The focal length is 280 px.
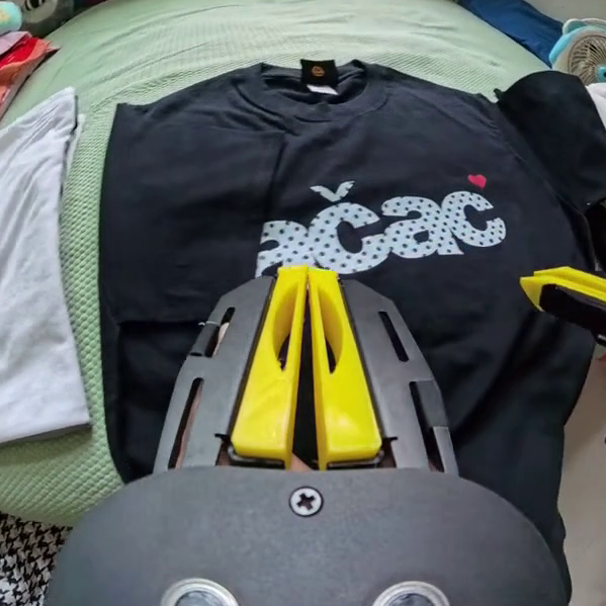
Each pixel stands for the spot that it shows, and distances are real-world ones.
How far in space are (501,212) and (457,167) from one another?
7.7cm

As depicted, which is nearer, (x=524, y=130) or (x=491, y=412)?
(x=491, y=412)

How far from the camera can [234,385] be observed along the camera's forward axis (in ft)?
0.247

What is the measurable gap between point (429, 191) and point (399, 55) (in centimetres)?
35.2

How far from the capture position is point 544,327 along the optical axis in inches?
8.90

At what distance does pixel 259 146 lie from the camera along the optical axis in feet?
0.898

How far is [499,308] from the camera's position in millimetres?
228

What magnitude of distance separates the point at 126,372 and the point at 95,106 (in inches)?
15.81

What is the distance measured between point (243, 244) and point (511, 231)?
0.291 m

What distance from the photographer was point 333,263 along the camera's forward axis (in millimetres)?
244

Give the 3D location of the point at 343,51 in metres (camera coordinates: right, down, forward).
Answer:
(0.067, -0.437, 0.372)

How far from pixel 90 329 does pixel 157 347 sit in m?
0.071

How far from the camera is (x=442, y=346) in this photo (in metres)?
0.218

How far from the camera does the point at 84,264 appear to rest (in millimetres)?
225

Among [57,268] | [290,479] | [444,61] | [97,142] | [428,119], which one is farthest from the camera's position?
[444,61]

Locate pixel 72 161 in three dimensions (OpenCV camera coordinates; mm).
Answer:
(-290, -169, 257)

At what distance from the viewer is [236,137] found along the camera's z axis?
27.8 cm

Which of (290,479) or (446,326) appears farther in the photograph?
(446,326)

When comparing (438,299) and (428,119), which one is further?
(428,119)

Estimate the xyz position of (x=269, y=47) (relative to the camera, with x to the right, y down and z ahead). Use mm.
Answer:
(-62, -436, 364)

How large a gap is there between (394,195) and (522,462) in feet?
0.950

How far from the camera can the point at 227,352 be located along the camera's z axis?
84 millimetres

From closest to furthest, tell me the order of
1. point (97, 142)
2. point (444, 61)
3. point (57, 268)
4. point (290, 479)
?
point (290, 479) → point (57, 268) → point (97, 142) → point (444, 61)
